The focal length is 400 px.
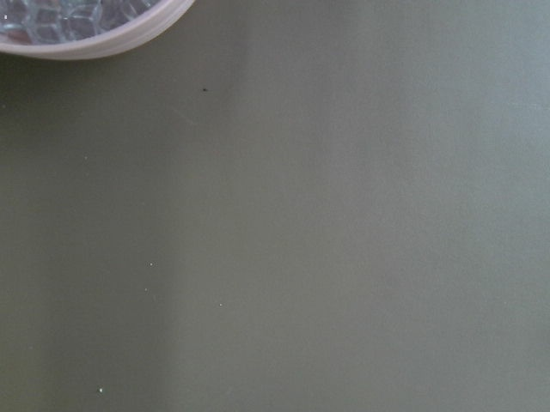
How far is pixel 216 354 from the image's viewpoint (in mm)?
300

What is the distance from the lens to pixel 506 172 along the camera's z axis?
0.997ft

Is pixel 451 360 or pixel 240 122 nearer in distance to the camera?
pixel 240 122

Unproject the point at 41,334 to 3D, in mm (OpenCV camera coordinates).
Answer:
(-172, 95, 291)

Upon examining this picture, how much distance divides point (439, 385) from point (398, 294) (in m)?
0.081

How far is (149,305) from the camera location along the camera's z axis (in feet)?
0.966

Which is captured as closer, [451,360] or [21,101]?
[21,101]

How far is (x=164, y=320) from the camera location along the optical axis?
0.296m

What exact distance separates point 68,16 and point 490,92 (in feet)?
0.954

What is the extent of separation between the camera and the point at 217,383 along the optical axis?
0.301 m

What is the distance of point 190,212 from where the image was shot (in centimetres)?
29.2

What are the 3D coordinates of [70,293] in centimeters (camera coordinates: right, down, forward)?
(-15.1, 6.5, 29.0)

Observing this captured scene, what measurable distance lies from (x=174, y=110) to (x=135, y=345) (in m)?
0.176

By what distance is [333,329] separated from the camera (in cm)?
30.4

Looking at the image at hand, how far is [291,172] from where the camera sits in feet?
0.966

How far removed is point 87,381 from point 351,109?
0.282 metres

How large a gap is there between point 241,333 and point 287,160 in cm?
13.4

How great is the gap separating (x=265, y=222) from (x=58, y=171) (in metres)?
0.154

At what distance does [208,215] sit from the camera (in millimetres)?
293

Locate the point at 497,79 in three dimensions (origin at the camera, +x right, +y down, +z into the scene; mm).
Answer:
(167, -95, 299)

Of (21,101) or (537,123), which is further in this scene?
(537,123)
